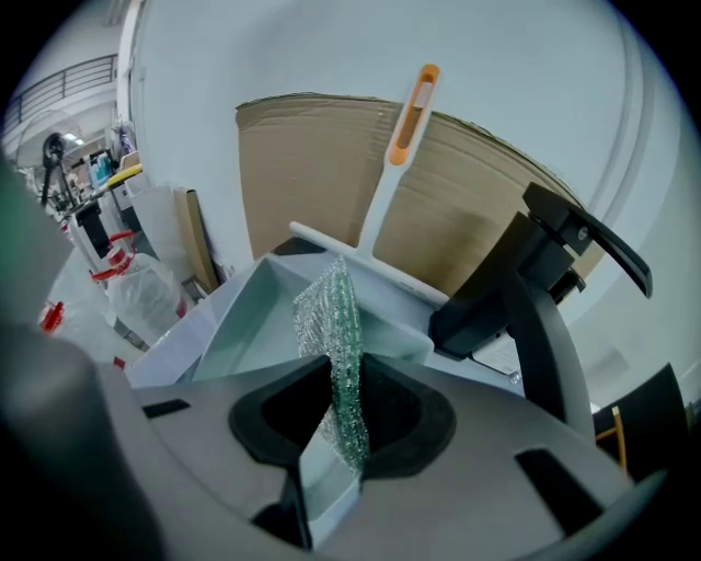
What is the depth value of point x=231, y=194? About 13.7 in.
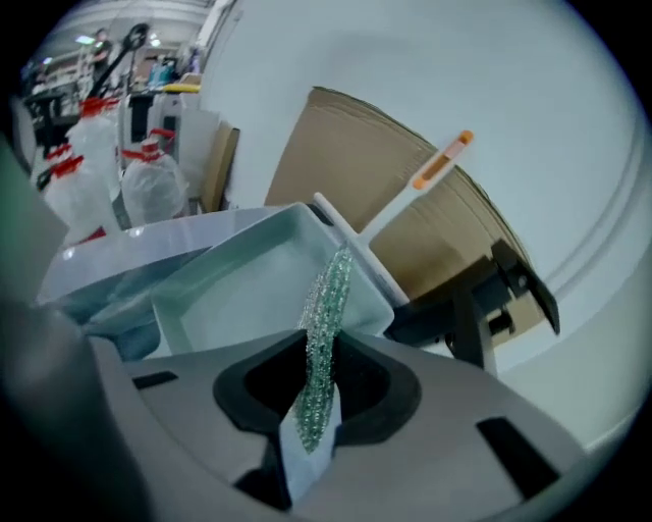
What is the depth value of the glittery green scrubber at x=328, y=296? About 3.1 in.
